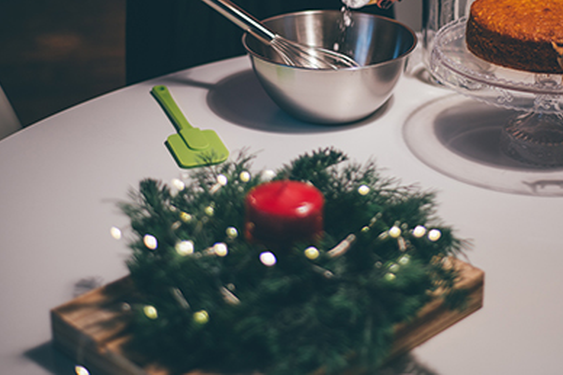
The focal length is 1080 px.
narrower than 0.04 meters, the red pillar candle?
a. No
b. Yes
a.

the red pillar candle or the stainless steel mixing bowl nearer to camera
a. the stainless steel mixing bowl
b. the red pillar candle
b.

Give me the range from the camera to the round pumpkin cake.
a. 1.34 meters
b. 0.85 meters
a.

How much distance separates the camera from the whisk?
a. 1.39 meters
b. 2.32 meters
a.

